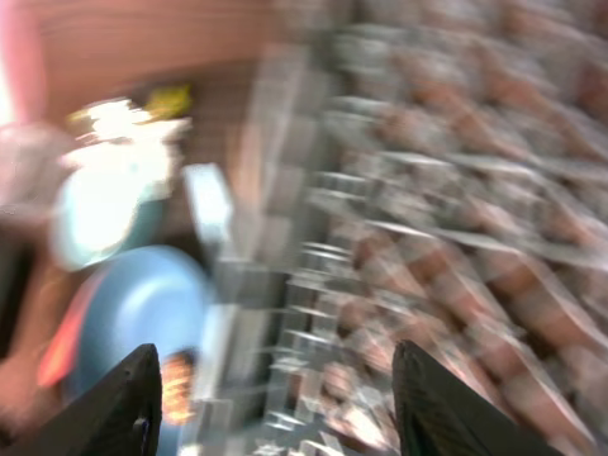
- How far off is the spot at (297,166) from whoever took this picture (inches)?
- 12.4 inches
- For the spot at (459,416) and the spot at (9,171), which is farther from the camera?
- the spot at (9,171)
- Which object, the spot at (61,118) or the spot at (561,158), has more distance to the camera?
- the spot at (61,118)
- Say the depth of the spot at (409,392). (in inches)
- 3.5 inches
- Where along the depth axis is the spot at (532,101), counting from the camera (inches)?
- 11.5 inches
